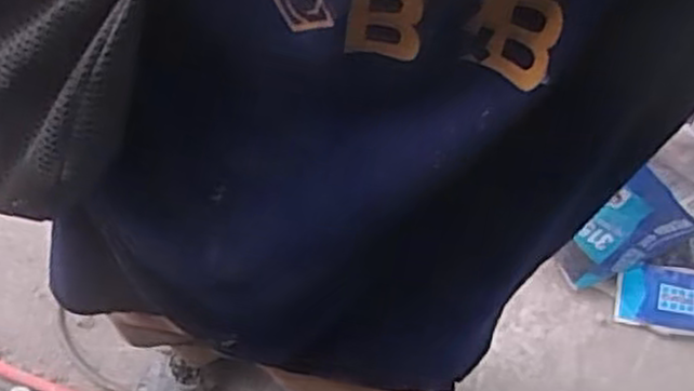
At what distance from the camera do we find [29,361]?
1.34m

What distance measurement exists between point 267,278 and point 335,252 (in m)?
0.05

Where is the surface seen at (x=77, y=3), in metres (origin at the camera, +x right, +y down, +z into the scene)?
(-0.086, -0.061, 0.256)

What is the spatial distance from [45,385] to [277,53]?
1.19 m

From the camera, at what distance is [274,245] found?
37.8cm

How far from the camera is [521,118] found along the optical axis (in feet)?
0.80

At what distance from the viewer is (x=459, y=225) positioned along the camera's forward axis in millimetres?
334

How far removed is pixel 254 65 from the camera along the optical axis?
0.29 metres

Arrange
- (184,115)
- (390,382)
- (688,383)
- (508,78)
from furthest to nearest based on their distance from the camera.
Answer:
(688,383), (390,382), (184,115), (508,78)

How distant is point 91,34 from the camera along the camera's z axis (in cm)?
26.1

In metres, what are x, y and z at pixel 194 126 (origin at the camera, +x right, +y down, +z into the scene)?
(-0.064, -0.029, 0.339)

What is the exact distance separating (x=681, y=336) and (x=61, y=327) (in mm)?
1065

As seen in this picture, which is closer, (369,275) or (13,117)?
(13,117)

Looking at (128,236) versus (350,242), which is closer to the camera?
(350,242)

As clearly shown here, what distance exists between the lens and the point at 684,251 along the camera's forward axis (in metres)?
1.45

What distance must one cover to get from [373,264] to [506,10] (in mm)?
175

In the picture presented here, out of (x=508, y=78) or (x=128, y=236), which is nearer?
(x=508, y=78)

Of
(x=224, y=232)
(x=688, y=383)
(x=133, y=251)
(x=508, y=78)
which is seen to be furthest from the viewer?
(x=688, y=383)

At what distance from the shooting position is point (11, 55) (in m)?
0.28

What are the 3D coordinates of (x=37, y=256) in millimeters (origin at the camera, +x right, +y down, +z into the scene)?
(-541, 106, 1420)

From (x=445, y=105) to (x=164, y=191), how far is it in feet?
0.54

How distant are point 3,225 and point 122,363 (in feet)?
1.10

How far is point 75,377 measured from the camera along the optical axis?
1.32 m
